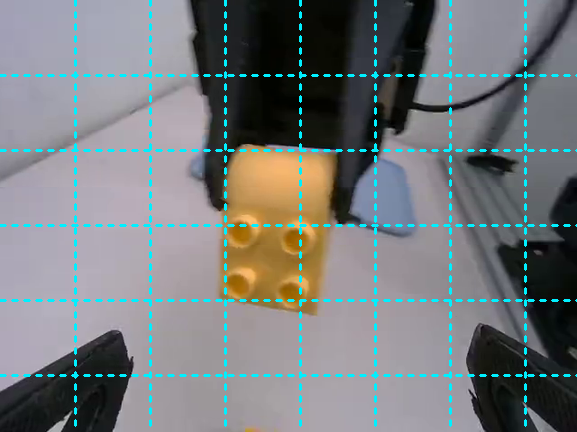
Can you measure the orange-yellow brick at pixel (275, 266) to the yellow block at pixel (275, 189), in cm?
2.2cm

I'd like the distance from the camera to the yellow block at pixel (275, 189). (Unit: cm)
9.9cm

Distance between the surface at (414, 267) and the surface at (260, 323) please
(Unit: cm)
24.9cm

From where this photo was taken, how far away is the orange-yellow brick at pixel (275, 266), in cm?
10.1cm

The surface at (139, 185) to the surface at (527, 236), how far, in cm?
63.9cm

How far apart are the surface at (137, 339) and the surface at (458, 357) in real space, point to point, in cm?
33.2cm

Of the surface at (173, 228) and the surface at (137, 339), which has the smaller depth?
the surface at (137, 339)

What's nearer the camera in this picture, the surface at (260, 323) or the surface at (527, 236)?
the surface at (260, 323)

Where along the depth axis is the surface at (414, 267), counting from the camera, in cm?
49.8cm

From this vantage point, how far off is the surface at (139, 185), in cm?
51.1cm

